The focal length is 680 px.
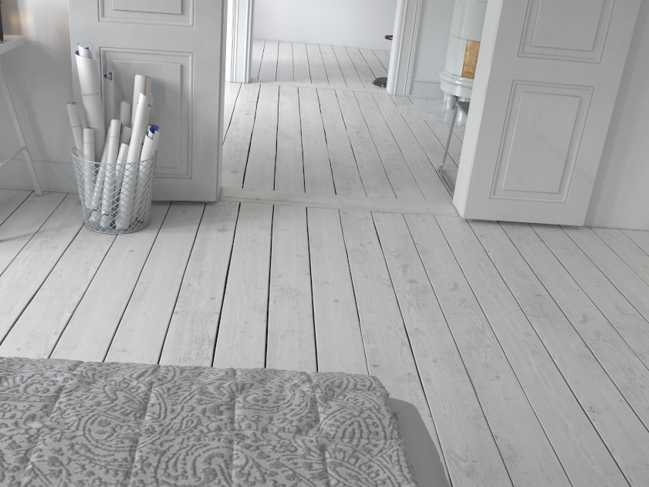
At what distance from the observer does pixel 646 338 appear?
106 inches

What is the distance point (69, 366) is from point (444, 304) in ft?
5.99

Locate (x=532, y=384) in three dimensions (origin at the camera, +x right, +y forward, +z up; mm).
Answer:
(707, 2337, -480)

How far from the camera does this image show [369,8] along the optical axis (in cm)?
876

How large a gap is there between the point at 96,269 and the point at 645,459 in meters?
2.10

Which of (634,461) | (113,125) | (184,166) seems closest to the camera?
(634,461)

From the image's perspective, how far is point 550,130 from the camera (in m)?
3.44

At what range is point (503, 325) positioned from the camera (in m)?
2.69

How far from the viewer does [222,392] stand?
1.19 meters

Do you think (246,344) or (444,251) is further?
(444,251)

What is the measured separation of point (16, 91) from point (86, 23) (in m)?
0.55

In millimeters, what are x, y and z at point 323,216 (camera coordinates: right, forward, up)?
(-4, 3542, 140)

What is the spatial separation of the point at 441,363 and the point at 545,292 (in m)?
0.83

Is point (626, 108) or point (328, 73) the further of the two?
point (328, 73)

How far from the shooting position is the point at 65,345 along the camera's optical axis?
2.30 metres

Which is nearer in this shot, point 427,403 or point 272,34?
point 427,403

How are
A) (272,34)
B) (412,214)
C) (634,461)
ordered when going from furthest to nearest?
(272,34) → (412,214) → (634,461)

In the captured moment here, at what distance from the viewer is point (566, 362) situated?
8.15ft

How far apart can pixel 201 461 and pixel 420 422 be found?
45cm

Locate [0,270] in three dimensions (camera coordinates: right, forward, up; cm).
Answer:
(-128, 272, -11)

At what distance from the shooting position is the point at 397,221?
3574 mm

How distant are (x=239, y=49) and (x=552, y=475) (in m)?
5.09

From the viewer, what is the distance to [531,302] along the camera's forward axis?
2.88m
